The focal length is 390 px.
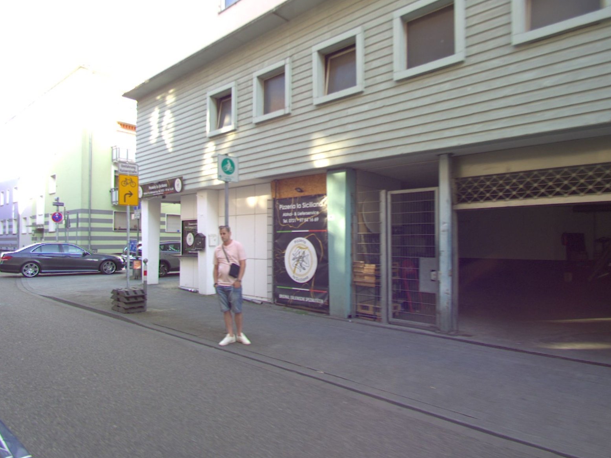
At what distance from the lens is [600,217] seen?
15.2m

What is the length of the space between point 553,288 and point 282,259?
8913mm

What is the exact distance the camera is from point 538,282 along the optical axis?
1403 cm

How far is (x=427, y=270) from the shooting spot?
22.8 ft

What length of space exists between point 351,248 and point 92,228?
895 inches

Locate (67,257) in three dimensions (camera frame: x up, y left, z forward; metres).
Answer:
(-1.18, 10.20, 16.69)

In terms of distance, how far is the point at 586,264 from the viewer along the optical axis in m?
14.4

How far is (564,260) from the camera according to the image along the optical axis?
14.7 m

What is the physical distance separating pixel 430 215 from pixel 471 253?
3.23 metres

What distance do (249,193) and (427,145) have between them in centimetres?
527

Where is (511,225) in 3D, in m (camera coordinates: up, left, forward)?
(0.13, -8.18, 15.57)

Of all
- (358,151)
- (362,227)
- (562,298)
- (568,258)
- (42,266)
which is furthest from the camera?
(42,266)

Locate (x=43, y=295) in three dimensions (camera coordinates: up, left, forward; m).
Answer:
(-1.79, 7.31, 10.87)

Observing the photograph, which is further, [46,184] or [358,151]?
[46,184]

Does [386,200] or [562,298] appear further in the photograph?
[562,298]

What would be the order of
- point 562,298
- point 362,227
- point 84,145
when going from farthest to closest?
point 84,145, point 562,298, point 362,227

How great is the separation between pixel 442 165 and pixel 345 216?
225 centimetres

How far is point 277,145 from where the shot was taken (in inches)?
347

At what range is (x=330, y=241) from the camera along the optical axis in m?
8.37

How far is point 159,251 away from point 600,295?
1345cm

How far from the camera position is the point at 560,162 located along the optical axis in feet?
19.2

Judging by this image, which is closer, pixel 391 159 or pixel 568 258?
pixel 391 159

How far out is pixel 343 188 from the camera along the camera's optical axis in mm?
7894
